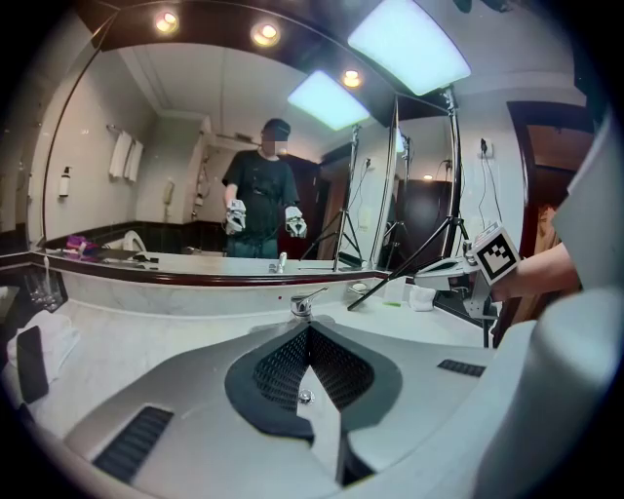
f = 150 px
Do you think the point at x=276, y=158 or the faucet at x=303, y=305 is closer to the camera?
The faucet at x=303, y=305.
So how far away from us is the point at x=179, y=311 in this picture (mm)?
About 309 mm.
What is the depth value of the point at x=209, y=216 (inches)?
About 67.1 in.
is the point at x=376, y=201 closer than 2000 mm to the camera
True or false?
True.
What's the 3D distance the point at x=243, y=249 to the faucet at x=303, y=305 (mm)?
About 754 mm.
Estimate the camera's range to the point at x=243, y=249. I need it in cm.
About 96.8 cm.
